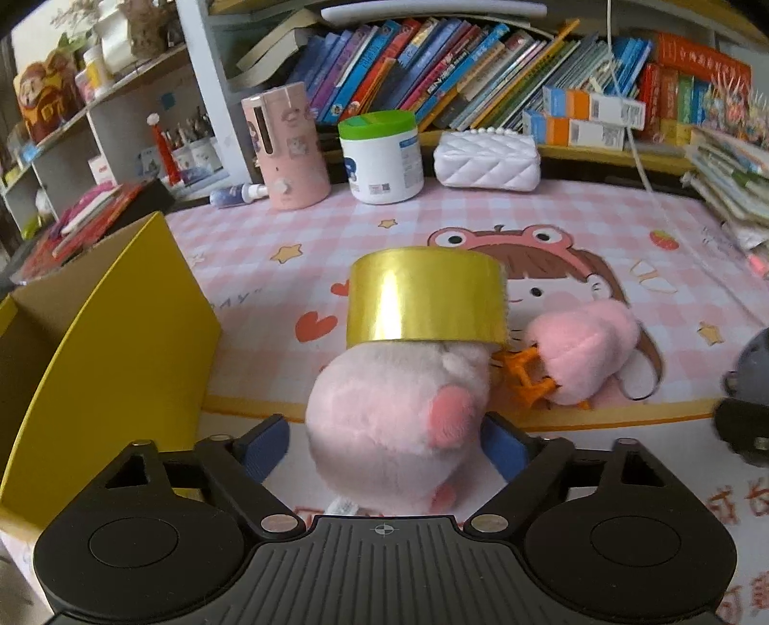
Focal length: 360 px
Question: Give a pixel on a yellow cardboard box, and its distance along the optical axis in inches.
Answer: (106, 346), 5.5 inches

